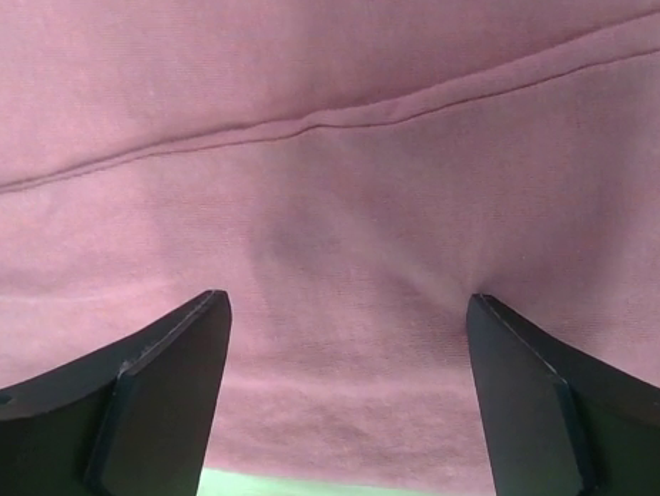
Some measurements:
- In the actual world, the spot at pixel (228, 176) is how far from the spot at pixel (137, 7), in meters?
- Around 0.050 m
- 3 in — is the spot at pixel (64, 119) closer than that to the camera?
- No
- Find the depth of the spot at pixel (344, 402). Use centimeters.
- Around 18.5 cm
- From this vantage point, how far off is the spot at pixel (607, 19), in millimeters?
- Around 109 mm
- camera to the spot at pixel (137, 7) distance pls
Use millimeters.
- Around 149 mm
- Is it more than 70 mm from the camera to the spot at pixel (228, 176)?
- Yes
